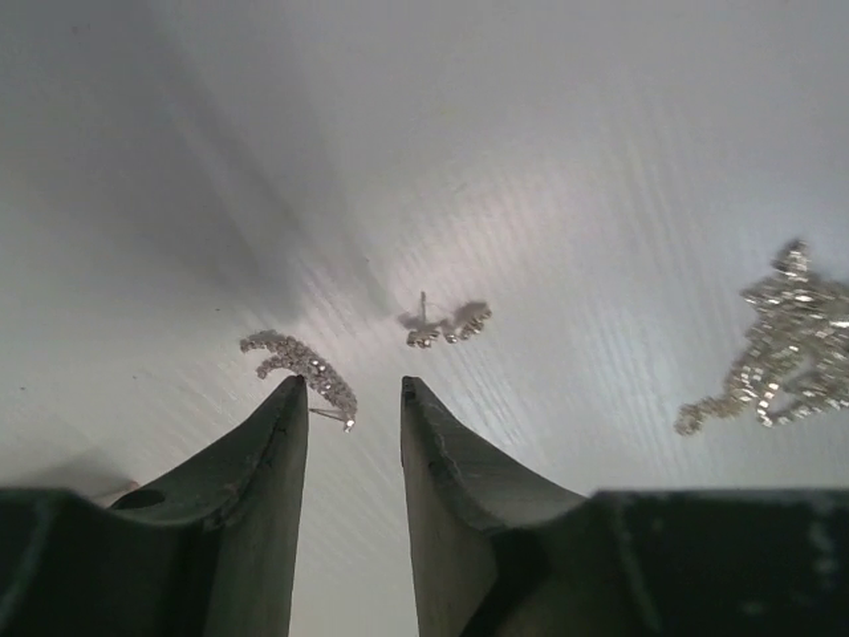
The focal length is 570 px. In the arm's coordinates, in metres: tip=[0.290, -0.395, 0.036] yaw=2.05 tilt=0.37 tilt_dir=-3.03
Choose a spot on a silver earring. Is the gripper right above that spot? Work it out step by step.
Silver earring: at (295, 357)
Going straight down, the gripper lands at: (343, 345)
Error right in the image ≈ -0.014 m
Error up in the image ≈ -0.003 m
Image right, in the arm's axes = (cos(yaw), sin(yaw)) = (cos(2.05), sin(2.05)) = (-0.461, 0.887)
Image up, in the arm's axes = (-sin(yaw), cos(yaw)) = (-0.887, -0.461)
Move = error right × image right + error up × image up = -0.014 × (-0.461, 0.887) + (-0.003) × (-0.887, -0.461) = (0.009, -0.011) m
Goal = tip + move = (0.290, -0.395) + (0.009, -0.011) = (0.299, -0.406) m
Distance to move = √(0.009² + (-0.011)²) = 0.014 m
Lined up (within 0.02 m)? 0.014 < 0.02, so yes
